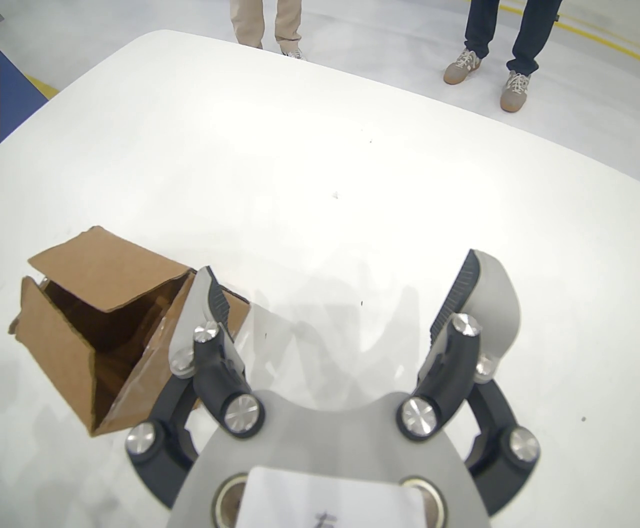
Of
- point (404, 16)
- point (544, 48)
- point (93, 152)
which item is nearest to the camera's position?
point (93, 152)

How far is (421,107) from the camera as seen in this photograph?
0.285 metres

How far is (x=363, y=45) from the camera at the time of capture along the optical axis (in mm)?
1483

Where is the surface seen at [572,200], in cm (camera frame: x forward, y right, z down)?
(22.2, 23.8, -4.6)

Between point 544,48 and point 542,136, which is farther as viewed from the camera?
point 544,48

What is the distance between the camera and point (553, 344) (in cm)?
17.0

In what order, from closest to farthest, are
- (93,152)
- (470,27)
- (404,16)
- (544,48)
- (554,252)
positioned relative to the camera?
(554,252) < (93,152) < (470,27) < (544,48) < (404,16)

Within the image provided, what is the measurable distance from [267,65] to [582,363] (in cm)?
48.0

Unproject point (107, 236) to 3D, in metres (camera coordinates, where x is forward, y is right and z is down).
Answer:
(0.127, -0.124, -0.006)

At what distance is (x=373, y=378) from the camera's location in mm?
166

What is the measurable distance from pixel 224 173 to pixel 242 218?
0.209 ft

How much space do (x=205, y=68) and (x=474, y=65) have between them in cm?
152.1

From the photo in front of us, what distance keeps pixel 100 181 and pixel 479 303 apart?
0.368 metres

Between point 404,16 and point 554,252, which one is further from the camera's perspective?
point 404,16

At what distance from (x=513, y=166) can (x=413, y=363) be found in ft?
0.731

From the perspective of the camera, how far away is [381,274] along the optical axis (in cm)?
19.8

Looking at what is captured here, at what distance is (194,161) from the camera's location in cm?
26.1

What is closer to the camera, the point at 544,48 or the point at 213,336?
the point at 213,336

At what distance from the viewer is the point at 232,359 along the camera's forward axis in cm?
8.3

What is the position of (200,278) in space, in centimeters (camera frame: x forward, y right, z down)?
(10.5, -5.6, 1.3)

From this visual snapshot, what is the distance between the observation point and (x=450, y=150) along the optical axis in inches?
10.01

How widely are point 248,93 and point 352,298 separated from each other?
0.985ft

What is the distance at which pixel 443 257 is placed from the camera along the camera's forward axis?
20.2 cm
